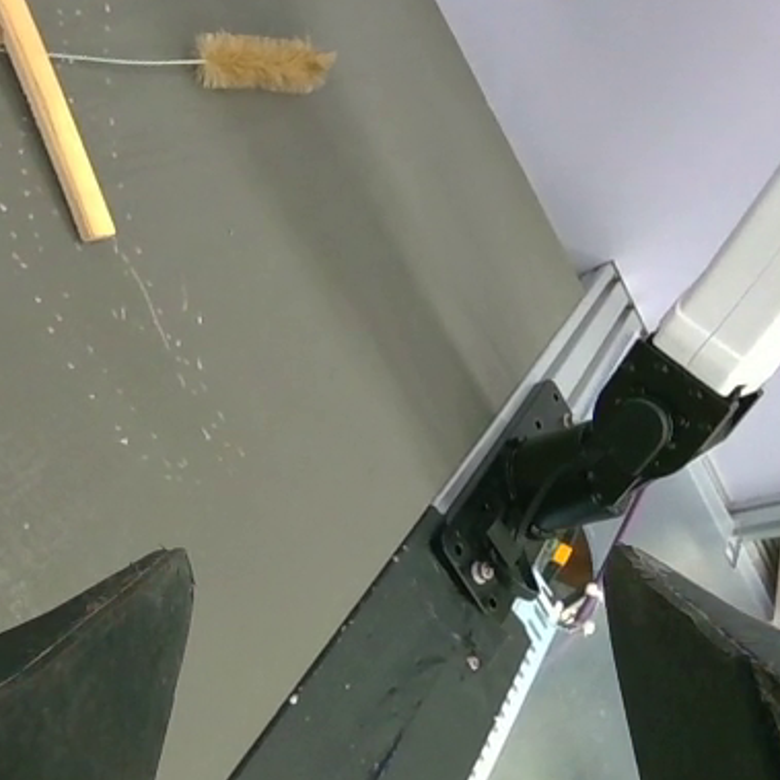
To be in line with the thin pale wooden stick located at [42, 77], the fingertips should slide 14 cm left.
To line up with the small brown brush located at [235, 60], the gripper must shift left.
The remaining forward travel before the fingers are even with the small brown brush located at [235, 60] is 34 cm.
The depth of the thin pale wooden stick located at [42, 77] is 32 cm.
